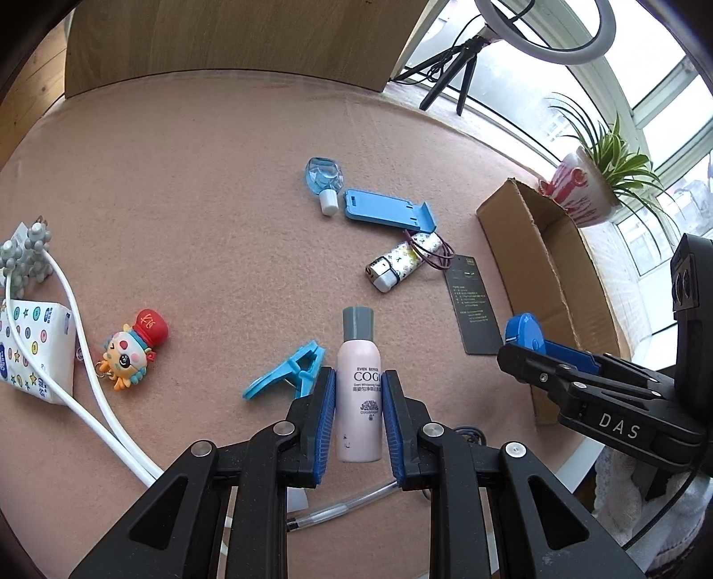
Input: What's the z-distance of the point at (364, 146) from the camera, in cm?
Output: It's 26.0 cm away.
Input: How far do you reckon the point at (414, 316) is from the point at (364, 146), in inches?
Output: Looks like 7.5 in.
